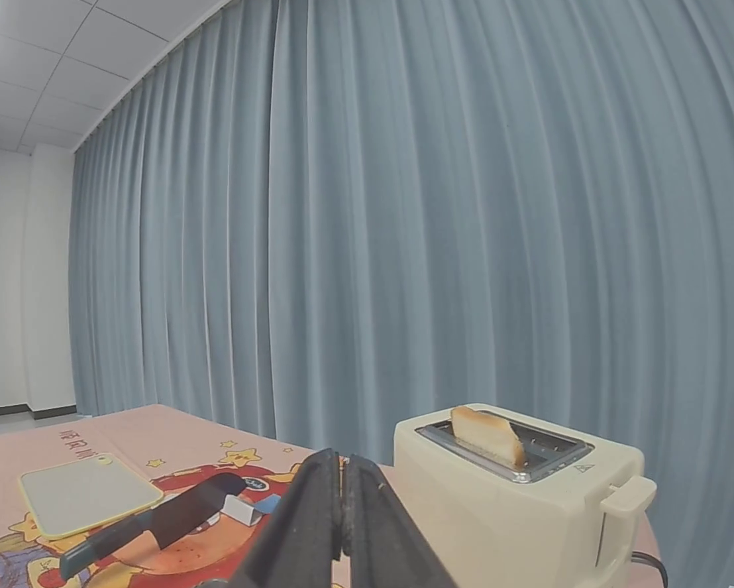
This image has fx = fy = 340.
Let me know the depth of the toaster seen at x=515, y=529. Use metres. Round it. 0.20 metres
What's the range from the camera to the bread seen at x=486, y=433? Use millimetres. 267 millimetres
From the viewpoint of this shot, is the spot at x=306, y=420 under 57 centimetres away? no
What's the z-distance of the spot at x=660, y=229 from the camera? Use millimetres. 743 millimetres
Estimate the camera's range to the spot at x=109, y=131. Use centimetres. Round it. 237 centimetres
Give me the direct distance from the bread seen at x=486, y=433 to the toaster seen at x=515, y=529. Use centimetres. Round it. 8 centimetres
